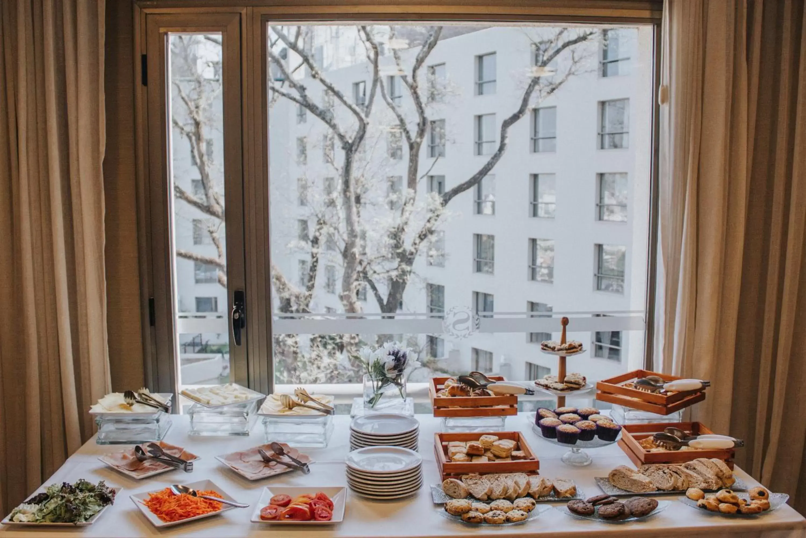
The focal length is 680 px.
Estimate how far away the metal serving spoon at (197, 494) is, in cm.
178.6
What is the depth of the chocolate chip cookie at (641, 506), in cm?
170.8
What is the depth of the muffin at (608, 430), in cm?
201.6
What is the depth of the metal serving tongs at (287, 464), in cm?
199.0
